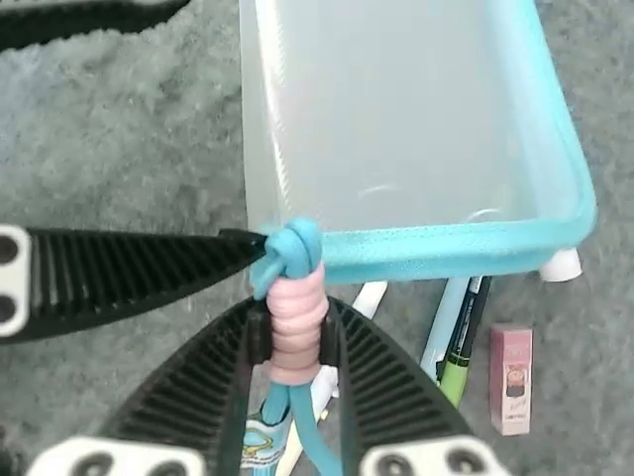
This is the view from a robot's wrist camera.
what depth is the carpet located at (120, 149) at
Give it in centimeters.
about 22.2 centimetres

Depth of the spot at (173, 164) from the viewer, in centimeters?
about 22.5 centimetres

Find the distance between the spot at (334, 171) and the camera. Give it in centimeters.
about 22.8 centimetres

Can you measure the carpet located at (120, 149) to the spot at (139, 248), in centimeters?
about 13.0 centimetres

